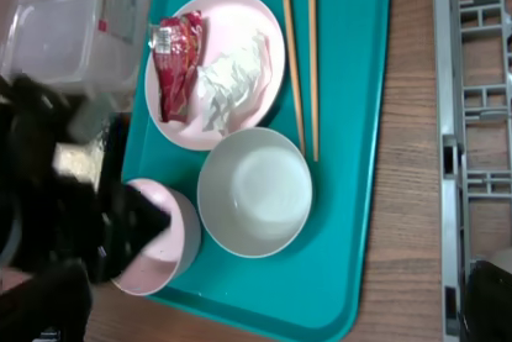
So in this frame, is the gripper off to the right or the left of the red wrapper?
right
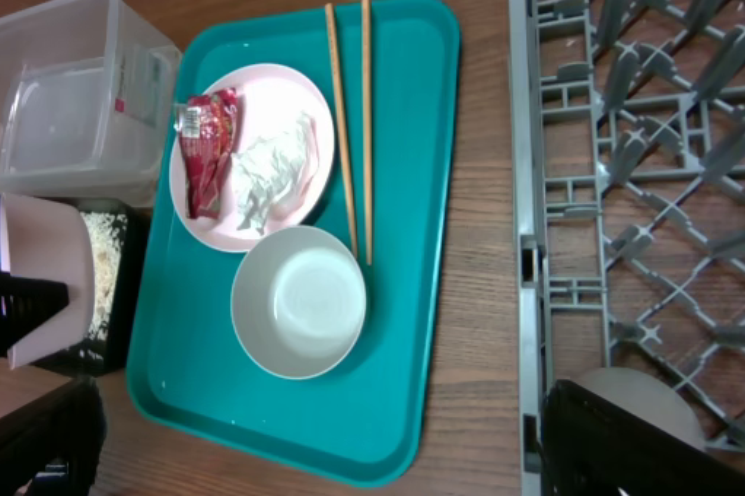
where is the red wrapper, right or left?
left
